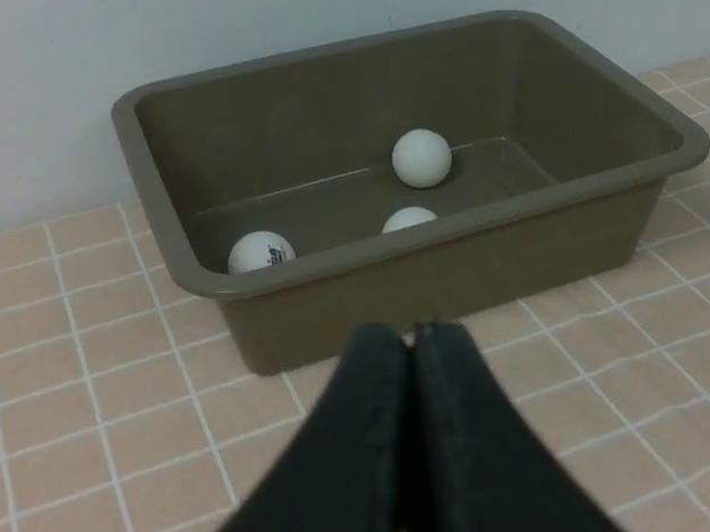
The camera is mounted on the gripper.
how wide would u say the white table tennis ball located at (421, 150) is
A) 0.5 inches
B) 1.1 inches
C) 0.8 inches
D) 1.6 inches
D) 1.6 inches
